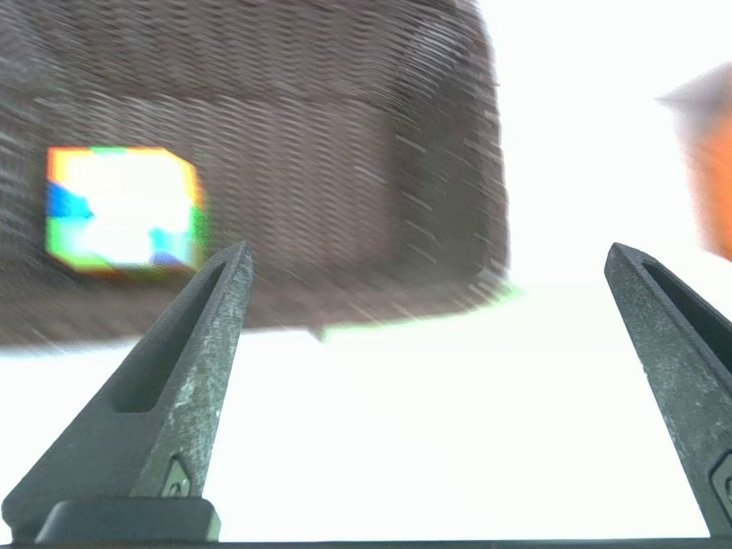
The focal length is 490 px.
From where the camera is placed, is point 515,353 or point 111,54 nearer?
point 111,54

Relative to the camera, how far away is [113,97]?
0.329 metres

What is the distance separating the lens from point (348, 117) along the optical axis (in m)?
0.357

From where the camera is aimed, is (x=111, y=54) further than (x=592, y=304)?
No

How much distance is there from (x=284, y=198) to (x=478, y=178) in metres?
0.135

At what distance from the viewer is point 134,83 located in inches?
12.77

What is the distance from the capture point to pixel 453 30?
11.24 inches

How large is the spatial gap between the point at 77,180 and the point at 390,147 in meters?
0.199

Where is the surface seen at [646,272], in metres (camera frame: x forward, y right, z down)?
(0.104, 0.061, 0.000)

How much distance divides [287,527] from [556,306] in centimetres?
23.9

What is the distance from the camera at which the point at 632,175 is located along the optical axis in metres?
0.402

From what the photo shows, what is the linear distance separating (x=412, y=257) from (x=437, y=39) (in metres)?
0.137

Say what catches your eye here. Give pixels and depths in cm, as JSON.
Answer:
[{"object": "cube", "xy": [121, 210], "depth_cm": 25.6}]

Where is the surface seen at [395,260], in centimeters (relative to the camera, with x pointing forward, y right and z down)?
(34.1, 2.1, -1.0)

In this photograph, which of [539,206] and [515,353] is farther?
[539,206]

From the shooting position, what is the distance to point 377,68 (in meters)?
0.336

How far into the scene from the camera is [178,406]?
7.8cm

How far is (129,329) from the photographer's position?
0.220 m
